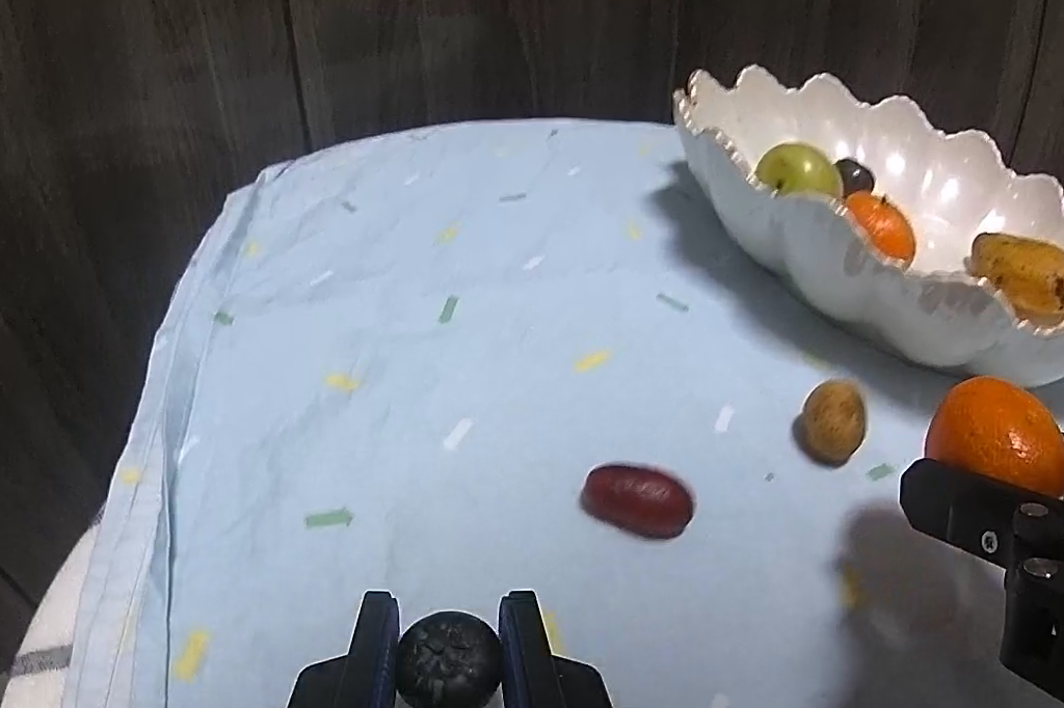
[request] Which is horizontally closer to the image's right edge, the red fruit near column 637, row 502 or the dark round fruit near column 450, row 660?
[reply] the red fruit
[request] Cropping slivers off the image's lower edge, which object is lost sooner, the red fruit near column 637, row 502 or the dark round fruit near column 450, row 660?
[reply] the dark round fruit
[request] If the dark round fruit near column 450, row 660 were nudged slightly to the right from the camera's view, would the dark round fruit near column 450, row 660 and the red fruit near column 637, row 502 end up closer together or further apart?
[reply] closer together
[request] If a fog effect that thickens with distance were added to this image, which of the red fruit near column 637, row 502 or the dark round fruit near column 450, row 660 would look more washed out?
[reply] the red fruit
